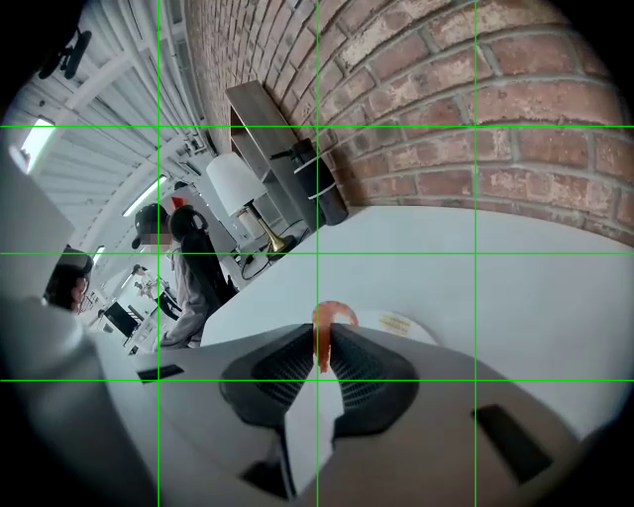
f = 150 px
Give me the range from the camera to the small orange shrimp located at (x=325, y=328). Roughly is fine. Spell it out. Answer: One hundred two millimetres.
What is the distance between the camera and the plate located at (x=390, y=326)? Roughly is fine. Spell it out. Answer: One hundred thirty-six millimetres.
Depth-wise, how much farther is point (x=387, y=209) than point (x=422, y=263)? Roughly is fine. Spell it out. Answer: One hundred seventy-two millimetres.
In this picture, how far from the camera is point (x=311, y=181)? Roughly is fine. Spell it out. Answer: Three hundred seventy-eight millimetres.
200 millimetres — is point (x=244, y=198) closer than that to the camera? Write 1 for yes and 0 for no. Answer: 0
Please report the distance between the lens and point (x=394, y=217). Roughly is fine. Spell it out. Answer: Three hundred sixteen millimetres.
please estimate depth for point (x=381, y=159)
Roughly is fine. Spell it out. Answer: Two hundred ninety-six millimetres.
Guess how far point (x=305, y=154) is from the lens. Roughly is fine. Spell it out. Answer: Three hundred forty-nine millimetres.
